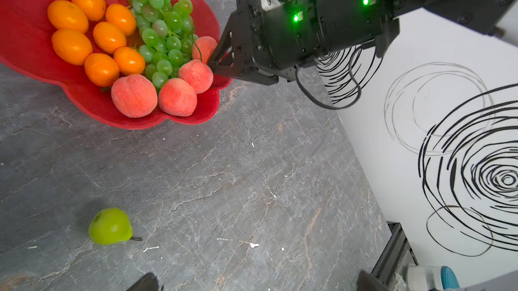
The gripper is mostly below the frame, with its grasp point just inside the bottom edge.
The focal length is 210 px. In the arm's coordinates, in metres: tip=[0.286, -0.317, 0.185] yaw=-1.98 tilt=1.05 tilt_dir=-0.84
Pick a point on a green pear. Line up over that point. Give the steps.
Green pear: pixel (111, 229)
Going straight down, the gripper lands at: (155, 276)
Gap right in the picture ≈ -0.051 m
Gap up in the picture ≈ 0.037 m
Picture right, in the arm's axes = (cos(yaw), sin(yaw)) = (cos(-1.98), sin(-1.98)) = (-0.398, -0.917)
Picture up, in the arm's axes = (-sin(yaw), cos(yaw)) = (0.917, -0.398)
Move = gap right × picture right + gap up × picture up = -0.051 × (-0.398, -0.917) + 0.037 × (0.917, -0.398) = (0.054, 0.032) m
Target = tip + move = (0.286, -0.317) + (0.054, 0.032) = (0.340, -0.285) m
Length of the move = √(0.054² + 0.032²) = 0.063 m
Lined up already (within 0.02 m)? 0.063 ≥ 0.02, so no
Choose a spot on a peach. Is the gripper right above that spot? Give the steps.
Peach: pixel (134, 91)
Going straight down, the gripper lands at: (155, 276)
Gap right in the picture ≈ -0.063 m
Gap up in the picture ≈ 0.157 m
Picture right, in the arm's axes = (cos(yaw), sin(yaw)) = (cos(-1.98), sin(-1.98)) = (-0.398, -0.917)
Picture up, in the arm's axes = (-sin(yaw), cos(yaw)) = (0.917, -0.398)
Move = gap right × picture right + gap up × picture up = -0.063 × (-0.398, -0.917) + 0.157 × (0.917, -0.398) = (0.169, -0.005) m
Target = tip + move = (0.286, -0.317) + (0.169, -0.005) = (0.455, -0.322) m
Length of the move = √(0.169² + (-0.005)²) = 0.169 m
Lined up (within 0.02 m)? 0.169 ≥ 0.02, so no
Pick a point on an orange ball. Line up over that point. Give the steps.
Orange ball: pixel (109, 37)
Going straight down, the gripper lands at: (155, 276)
Gap right in the picture ≈ -0.101 m
Gap up in the picture ≈ 0.232 m
Picture right, in the arm's axes = (cos(yaw), sin(yaw)) = (cos(-1.98), sin(-1.98)) = (-0.398, -0.917)
Picture up, in the arm's axes = (-sin(yaw), cos(yaw)) = (0.917, -0.398)
Move = gap right × picture right + gap up × picture up = -0.101 × (-0.398, -0.917) + 0.232 × (0.917, -0.398) = (0.253, 0.000) m
Target = tip + move = (0.286, -0.317) + (0.253, 0.000) = (0.539, -0.317) m
Length of the move = √(0.253² + 0.000²) = 0.253 m
Lined up already (within 0.02 m)? 0.253 ≥ 0.02, so no
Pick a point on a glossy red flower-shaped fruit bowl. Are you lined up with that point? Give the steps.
Glossy red flower-shaped fruit bowl: pixel (11, 28)
Going straight down, the gripper lands at: (155, 276)
Gap right in the picture ≈ -0.162 m
Gap up in the picture ≈ 0.186 m
Picture right, in the arm's axes = (cos(yaw), sin(yaw)) = (cos(-1.98), sin(-1.98)) = (-0.398, -0.917)
Picture up, in the arm's axes = (-sin(yaw), cos(yaw)) = (0.917, -0.398)
Move = gap right × picture right + gap up × picture up = -0.162 × (-0.398, -0.917) + 0.186 × (0.917, -0.398) = (0.235, 0.075) m
Target = tip + move = (0.286, -0.317) + (0.235, 0.075) = (0.521, -0.242) m
Length of the move = √(0.235² + 0.075²) = 0.247 m
Lined up (within 0.02 m)? 0.247 ≥ 0.02, so no
